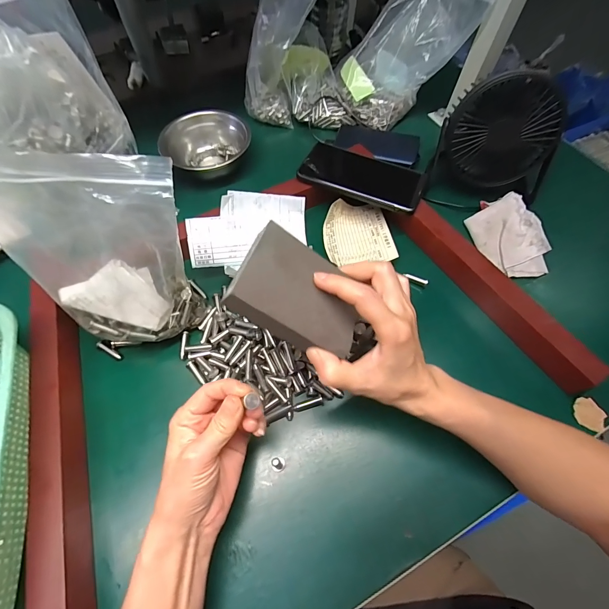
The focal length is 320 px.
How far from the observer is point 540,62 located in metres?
1.853

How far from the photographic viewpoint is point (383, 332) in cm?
23.2

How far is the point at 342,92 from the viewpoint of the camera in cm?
52.1

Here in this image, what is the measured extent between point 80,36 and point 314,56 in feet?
1.152

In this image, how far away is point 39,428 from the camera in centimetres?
28.5

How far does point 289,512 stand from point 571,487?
0.222 meters

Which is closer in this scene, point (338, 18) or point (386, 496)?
point (386, 496)

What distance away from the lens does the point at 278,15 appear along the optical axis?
0.427 metres

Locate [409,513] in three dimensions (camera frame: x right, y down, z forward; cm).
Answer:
(9.1, 18.1, 28.0)

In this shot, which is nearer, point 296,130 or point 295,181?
point 295,181

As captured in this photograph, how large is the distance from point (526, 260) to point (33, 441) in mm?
549

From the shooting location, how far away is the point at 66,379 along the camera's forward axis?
1.052 ft

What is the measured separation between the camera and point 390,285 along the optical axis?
0.817ft

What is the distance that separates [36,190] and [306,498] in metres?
0.318

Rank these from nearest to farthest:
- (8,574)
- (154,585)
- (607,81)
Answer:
(154,585) → (8,574) → (607,81)

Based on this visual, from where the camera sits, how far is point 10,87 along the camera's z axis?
26.8 cm

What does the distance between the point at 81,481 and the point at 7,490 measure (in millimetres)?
51

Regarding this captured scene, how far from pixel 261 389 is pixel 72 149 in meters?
0.294

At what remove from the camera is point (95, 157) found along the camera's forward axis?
20.9cm

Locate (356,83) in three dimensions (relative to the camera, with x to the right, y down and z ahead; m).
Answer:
(0.082, -0.346, 0.509)

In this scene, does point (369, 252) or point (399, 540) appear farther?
point (369, 252)

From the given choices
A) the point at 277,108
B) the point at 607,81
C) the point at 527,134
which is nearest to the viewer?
the point at 527,134

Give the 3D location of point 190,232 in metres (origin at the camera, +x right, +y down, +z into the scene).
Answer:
(-0.130, -0.082, 0.368)
